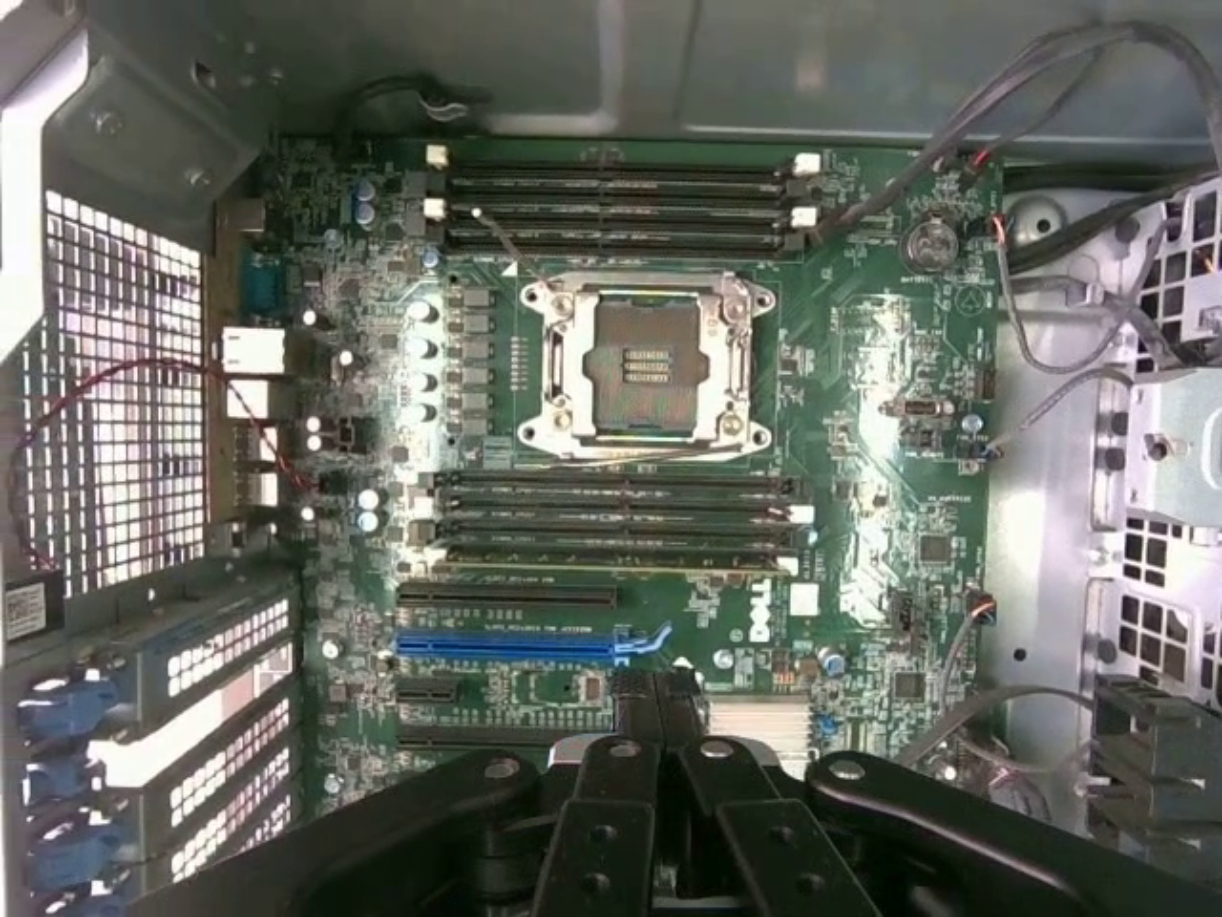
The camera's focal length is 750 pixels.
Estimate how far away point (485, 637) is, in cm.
31.4
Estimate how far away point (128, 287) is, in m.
0.23
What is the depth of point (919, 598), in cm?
31.3
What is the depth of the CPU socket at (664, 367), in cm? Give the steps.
Actual size ≈ 8.4 cm
Endpoints: (543, 364), (751, 370)
Apparent size = √((751 − 543)² + (370 − 364)²) = 208 px
Depth = focal length × actual size / apparent size = 750 × 8.4 / 208 = 30.3 cm
